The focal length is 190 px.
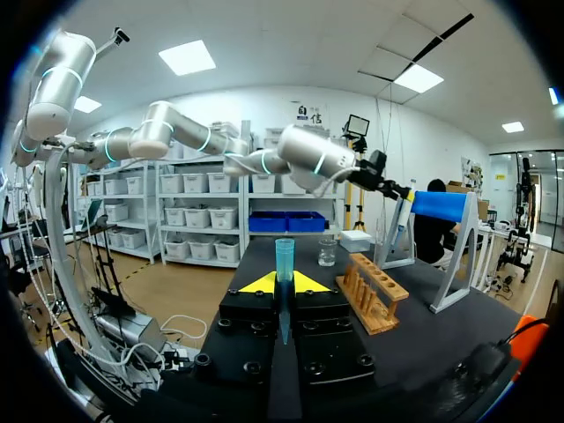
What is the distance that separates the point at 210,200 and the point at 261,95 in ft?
5.672

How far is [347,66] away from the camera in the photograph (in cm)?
181.1

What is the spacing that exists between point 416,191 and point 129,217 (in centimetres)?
378.4

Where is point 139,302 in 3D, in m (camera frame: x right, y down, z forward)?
(-1.358, 0.903, 1.147)

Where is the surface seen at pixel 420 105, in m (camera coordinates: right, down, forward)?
(2.456, -1.824, 2.340)

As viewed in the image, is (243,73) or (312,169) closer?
(312,169)

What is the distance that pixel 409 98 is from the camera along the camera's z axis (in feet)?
7.342

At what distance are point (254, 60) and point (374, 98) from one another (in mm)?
2008

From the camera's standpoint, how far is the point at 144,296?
1.269 meters

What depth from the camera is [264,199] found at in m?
2.581

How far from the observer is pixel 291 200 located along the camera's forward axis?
2596 millimetres

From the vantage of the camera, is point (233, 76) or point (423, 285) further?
point (233, 76)

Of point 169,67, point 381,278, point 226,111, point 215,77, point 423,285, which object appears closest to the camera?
point 381,278

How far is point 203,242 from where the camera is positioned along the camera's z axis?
2.226 m

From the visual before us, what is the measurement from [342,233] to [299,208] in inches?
70.63

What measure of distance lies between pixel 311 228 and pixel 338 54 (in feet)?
6.940

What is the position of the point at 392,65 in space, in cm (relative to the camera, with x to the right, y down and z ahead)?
(136.1, -178.2, 156.0)

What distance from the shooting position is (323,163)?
42.9cm

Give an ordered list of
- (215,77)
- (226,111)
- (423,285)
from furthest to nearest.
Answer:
(226,111), (215,77), (423,285)

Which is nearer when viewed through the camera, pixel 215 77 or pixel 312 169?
pixel 312 169

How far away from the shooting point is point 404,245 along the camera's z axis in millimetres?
2621

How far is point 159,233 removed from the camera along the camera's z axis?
203.1 centimetres

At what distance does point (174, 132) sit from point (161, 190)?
1.964 m
